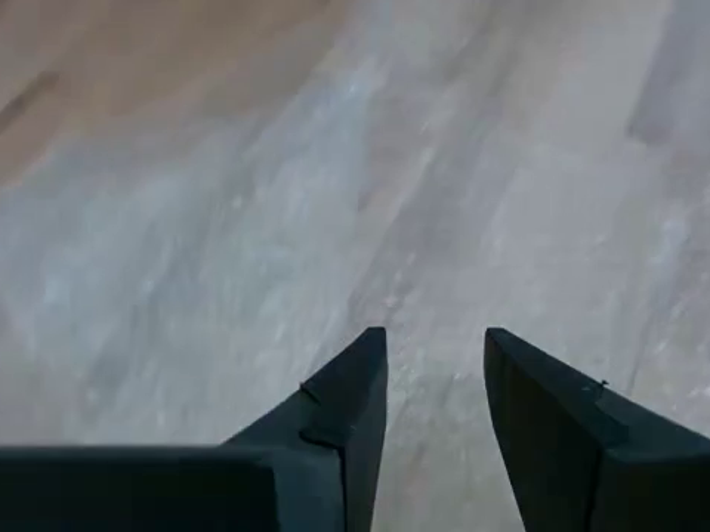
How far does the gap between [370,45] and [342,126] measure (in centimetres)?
6.3

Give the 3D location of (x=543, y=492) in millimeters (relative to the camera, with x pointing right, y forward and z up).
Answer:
(29, 72, -35)

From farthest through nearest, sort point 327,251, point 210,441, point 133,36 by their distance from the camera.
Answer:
point 133,36 > point 327,251 > point 210,441

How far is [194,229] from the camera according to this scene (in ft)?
0.816

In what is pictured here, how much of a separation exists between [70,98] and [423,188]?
8.08 inches

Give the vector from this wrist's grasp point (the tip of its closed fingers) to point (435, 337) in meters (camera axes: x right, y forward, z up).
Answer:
(0.019, 0.115, -0.014)

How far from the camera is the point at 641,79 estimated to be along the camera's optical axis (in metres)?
0.276

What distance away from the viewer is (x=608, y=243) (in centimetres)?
23.8

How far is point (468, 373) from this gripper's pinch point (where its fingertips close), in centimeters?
11.7

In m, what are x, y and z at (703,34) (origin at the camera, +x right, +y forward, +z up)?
(0.224, 0.289, 0.149)

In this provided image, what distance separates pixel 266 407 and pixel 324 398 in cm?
15.5

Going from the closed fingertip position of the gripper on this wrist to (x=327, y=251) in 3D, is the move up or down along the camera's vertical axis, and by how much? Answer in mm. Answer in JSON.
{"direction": "up", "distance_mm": 27}

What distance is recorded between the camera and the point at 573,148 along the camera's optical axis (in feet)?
0.851

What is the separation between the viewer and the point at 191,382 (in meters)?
0.220

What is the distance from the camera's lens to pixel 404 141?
0.867 feet

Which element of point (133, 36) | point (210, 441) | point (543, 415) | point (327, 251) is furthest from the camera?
point (133, 36)

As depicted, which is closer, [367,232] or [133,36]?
[367,232]

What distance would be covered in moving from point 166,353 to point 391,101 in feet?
0.587

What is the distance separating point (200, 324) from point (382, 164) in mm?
123

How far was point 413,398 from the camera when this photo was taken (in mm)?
213

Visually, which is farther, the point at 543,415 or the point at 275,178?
the point at 275,178

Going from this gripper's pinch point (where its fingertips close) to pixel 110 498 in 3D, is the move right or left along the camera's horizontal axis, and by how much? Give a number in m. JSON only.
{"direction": "left", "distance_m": 0.038}

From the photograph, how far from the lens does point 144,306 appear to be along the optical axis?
0.769ft

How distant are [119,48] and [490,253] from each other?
0.248 metres

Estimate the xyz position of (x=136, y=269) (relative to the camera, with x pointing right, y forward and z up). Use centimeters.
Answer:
(-10.5, 24.2, -0.2)

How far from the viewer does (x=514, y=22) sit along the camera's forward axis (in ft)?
0.971
